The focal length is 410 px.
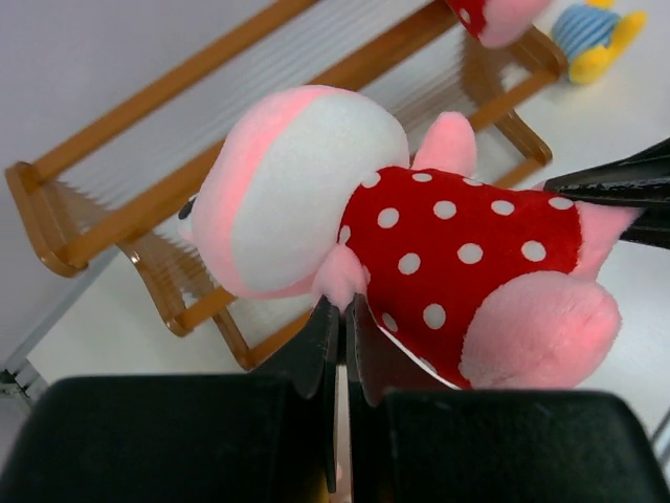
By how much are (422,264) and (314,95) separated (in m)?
0.082

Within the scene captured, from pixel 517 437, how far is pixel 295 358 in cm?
6.1

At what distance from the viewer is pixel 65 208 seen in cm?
33.9

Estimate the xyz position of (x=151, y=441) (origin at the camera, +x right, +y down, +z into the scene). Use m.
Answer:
(-0.015, 0.015, 0.031)

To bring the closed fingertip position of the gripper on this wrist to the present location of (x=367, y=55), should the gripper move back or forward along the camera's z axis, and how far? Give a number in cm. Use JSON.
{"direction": "forward", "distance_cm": 16.0}

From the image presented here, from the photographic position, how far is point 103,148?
0.370 m

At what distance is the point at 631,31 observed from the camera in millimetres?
517

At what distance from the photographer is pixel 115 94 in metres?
0.511

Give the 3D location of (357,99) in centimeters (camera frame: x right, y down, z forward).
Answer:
(0.7, -6.4, 17.0)

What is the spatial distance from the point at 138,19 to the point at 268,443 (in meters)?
0.577

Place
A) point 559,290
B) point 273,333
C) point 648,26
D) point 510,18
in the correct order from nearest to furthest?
point 559,290 → point 510,18 → point 273,333 → point 648,26

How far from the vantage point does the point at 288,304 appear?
0.563m

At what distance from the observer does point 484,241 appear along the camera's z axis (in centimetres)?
13.5

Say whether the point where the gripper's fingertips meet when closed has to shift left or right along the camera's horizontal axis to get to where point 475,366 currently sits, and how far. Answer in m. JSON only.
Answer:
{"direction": "right", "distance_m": 0.039}

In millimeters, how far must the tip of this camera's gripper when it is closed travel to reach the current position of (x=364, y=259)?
18

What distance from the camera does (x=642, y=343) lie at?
0.484m

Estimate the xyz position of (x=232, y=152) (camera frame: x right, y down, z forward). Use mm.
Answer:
(-42, -39, 160)

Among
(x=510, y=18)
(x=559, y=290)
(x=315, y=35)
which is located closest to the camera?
(x=559, y=290)

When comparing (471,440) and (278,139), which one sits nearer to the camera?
(471,440)

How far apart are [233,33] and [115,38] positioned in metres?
0.229

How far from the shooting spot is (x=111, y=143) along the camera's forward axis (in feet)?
1.212

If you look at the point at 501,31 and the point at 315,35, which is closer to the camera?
the point at 501,31

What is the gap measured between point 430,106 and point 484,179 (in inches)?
5.53

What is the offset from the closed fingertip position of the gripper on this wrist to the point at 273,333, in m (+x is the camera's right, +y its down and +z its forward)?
(-0.090, 0.090, 0.399)

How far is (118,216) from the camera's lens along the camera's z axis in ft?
1.003

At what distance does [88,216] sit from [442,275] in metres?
0.352

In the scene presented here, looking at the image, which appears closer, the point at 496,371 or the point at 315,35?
the point at 496,371
